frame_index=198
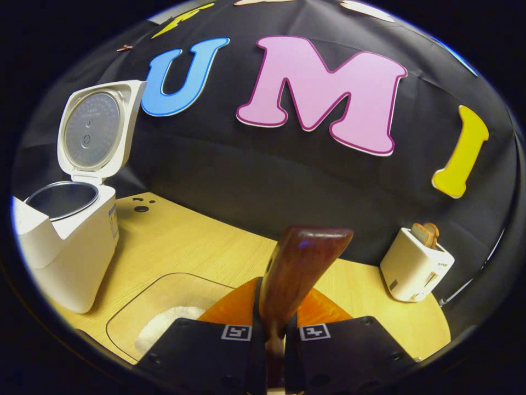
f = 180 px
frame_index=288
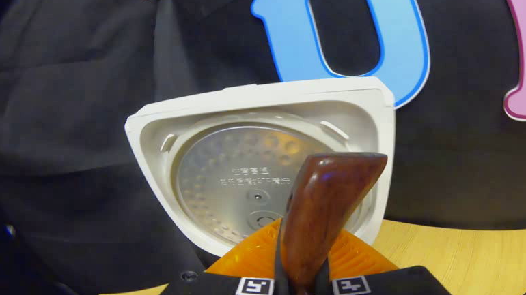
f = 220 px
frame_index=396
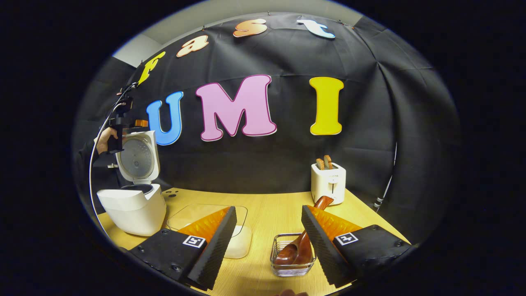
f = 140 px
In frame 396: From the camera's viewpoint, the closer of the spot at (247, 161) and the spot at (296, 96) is the spot at (296, 96).
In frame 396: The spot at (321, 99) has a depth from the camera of 48.9cm.
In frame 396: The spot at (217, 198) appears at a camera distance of 64.5cm.
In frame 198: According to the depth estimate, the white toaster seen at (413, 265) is 26.1cm from the camera.
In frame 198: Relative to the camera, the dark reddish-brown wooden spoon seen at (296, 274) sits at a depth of 6.6cm.
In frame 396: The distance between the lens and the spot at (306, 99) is 50.3cm.
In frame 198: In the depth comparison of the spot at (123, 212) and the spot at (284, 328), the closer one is the spot at (284, 328).
